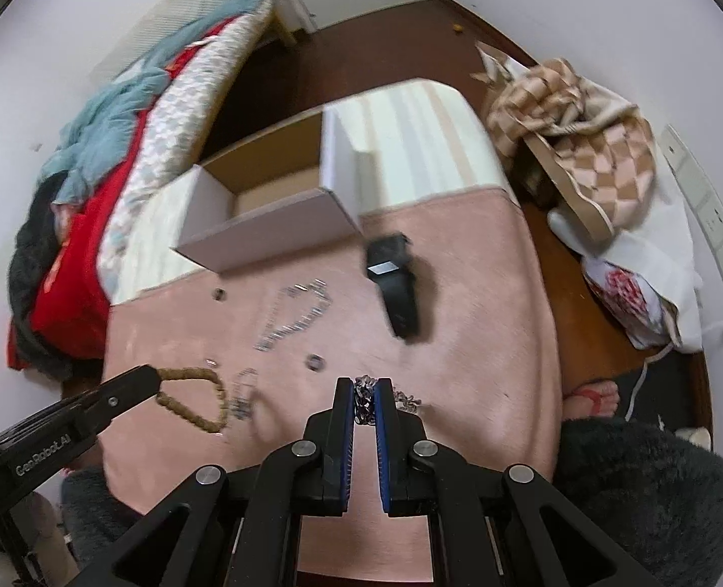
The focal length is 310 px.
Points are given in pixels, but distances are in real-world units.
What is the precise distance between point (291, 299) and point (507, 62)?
838mm

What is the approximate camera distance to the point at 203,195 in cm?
31.3

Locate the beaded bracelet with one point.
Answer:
(199, 399)

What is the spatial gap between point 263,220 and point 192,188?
13.1 cm

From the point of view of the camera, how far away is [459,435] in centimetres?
19.3

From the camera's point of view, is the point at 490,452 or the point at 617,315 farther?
the point at 617,315

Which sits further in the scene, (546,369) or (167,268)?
(167,268)

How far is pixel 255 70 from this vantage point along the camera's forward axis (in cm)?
159.0

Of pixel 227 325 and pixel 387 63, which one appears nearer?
pixel 227 325

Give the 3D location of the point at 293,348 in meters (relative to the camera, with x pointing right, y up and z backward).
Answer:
(-0.058, -0.047, -0.262)

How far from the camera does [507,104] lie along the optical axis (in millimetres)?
498

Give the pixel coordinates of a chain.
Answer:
(364, 401)

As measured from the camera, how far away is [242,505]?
2.40 inches

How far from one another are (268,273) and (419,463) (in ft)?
0.86

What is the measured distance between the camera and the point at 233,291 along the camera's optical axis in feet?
1.02

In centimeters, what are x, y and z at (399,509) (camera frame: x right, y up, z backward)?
(0.9, -5.4, -6.4)

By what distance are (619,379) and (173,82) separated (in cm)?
149.4

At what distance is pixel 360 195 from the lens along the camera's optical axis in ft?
0.97

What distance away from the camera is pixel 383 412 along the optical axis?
0.10m
